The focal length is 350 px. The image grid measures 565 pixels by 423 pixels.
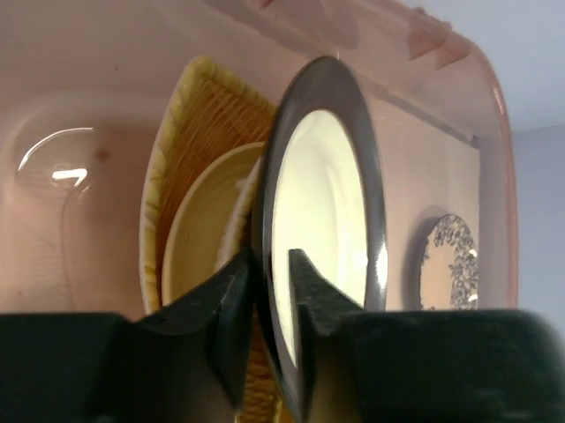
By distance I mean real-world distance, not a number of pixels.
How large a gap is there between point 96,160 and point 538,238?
0.71 metres

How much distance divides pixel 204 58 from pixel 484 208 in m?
0.68

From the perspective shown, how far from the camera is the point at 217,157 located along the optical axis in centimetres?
21.5

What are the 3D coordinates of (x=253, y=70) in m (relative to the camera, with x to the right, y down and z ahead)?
(-0.028, -0.133, 0.313)

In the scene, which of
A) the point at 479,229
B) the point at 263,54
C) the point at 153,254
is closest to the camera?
the point at 153,254

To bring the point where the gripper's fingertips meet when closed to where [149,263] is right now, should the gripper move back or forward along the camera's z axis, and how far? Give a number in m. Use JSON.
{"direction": "forward", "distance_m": 0.029}

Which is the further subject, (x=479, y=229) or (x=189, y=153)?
(x=479, y=229)

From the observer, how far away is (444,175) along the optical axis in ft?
1.89

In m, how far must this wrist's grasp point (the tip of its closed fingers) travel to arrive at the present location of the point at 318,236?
0.07

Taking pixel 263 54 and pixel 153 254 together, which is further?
pixel 263 54

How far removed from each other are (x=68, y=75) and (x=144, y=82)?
0.157 ft

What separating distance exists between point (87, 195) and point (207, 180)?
0.276 ft

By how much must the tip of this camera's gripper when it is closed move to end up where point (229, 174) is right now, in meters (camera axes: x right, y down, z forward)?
(-0.028, -0.043, 0.066)

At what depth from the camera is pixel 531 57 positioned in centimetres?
40.0

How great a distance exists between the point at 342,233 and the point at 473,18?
268 millimetres

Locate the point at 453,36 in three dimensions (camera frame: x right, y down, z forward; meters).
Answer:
(0.116, -0.124, 0.236)

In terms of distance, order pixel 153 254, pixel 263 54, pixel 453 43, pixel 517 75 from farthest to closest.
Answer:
pixel 517 75 > pixel 263 54 > pixel 453 43 > pixel 153 254

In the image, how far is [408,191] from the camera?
0.50 m

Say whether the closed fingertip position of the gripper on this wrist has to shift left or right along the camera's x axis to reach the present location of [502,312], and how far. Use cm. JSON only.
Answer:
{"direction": "right", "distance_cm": 2.8}

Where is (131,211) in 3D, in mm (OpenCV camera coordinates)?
(-107, -4, 241)

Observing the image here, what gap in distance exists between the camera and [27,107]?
201 mm

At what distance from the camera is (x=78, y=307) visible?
0.22 metres

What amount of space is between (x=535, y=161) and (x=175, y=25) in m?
0.66

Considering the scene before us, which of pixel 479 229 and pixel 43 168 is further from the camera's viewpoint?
pixel 479 229

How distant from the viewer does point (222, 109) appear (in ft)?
0.67

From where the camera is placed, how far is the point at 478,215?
68.2 centimetres

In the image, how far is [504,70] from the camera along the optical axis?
42.9 centimetres
